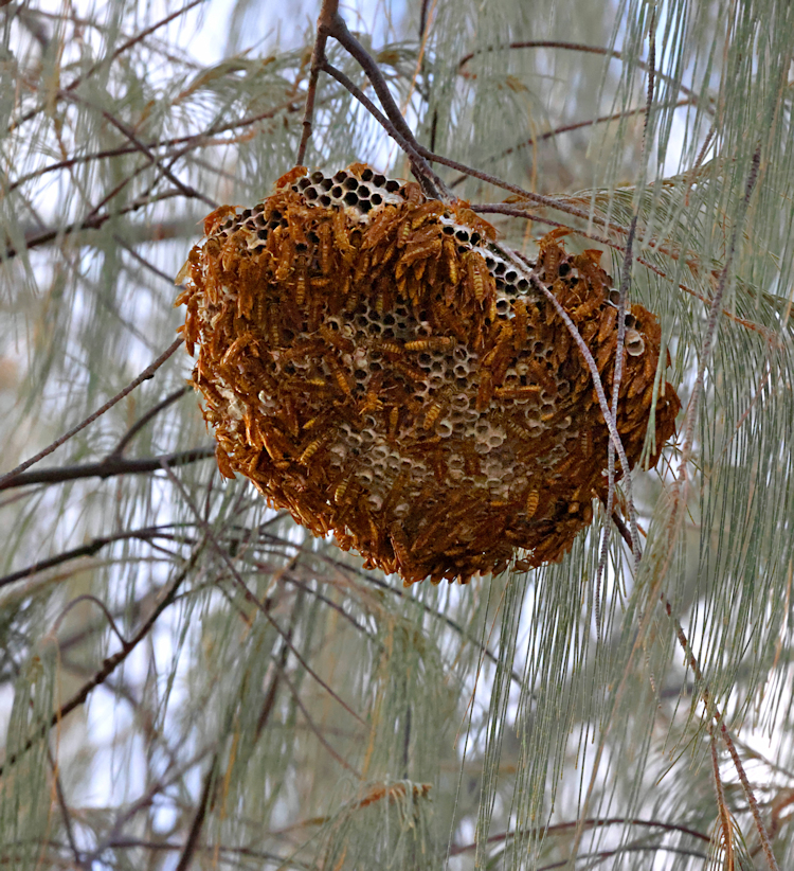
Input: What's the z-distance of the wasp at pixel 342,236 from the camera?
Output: It's about 60.8 cm away.
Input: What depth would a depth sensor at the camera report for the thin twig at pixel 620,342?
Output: The thin twig at pixel 620,342 sits about 59.2 cm away.
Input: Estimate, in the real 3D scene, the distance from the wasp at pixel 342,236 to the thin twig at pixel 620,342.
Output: Straight line: 11.1 cm.
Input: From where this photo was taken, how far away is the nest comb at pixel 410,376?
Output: Approximately 63.2 cm.
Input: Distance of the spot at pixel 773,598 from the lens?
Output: 66.2 cm, roughly.
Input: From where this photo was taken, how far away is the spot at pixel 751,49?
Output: It's about 57.2 cm away.
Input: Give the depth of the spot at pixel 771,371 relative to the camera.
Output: 65.8 cm, roughly.
